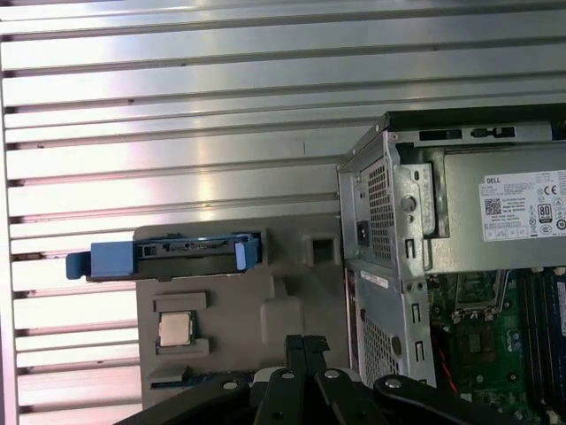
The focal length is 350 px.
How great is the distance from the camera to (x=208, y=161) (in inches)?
15.04

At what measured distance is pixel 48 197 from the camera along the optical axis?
37.6 centimetres

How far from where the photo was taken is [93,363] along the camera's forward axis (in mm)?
372

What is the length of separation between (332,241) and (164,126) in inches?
8.66

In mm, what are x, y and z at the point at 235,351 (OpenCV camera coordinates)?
(-47, 141, 364)

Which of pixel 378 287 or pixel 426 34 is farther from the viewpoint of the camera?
pixel 426 34

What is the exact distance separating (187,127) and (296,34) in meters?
0.160

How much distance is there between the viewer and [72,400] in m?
0.368

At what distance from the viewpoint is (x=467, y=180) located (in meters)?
0.224

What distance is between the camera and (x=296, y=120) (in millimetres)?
386

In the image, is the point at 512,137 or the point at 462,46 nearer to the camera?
the point at 512,137

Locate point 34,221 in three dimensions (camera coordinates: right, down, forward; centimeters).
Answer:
(-26.7, 0.6, 37.6)

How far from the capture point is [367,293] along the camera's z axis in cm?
28.4

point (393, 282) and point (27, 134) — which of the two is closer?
point (393, 282)

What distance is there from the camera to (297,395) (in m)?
0.098

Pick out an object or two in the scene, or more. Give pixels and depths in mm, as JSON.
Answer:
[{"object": "white sticker", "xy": [528, 206], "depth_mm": 224}]

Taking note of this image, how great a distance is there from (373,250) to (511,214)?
11.4cm

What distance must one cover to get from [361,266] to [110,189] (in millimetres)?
275
